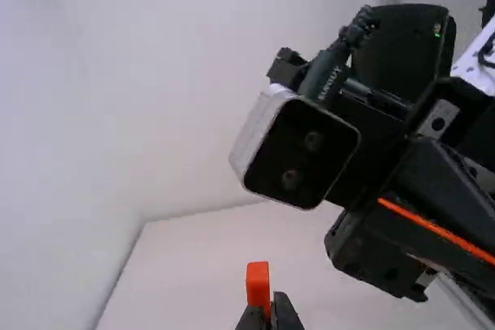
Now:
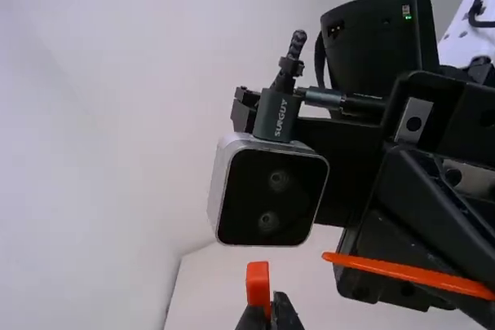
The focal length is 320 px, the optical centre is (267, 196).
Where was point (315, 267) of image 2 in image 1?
[277, 259]
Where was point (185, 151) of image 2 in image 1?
[172, 118]
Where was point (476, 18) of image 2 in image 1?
[485, 58]
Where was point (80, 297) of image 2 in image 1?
[35, 241]
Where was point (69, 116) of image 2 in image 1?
[58, 52]
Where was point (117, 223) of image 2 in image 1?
[87, 175]
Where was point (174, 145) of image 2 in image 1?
[162, 109]
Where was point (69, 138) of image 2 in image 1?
[54, 75]
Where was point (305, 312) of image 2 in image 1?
hidden
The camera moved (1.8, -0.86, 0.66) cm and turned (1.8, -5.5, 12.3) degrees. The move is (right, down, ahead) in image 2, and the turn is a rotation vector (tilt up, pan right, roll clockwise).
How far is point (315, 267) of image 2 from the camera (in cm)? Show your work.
Same point in image 1: (277, 259)
Lens distortion: small
With the camera's turn undone = (277, 259) rotated by (-1.8, 5.5, -12.3) degrees = (322, 263)
Parallax in x = 322 − 315 = 7 px, too small to triangulate
Depth by eye ≈ 71.7 cm
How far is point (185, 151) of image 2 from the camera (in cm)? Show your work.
Same point in image 1: (172, 118)
Lens distortion: small
With the camera's turn undone = (172, 118) rotated by (-1.8, 5.5, -12.3) degrees = (192, 148)
Parallax in x = 192 − 185 = 7 px, too small to triangulate
Depth by eye ≈ 90.2 cm
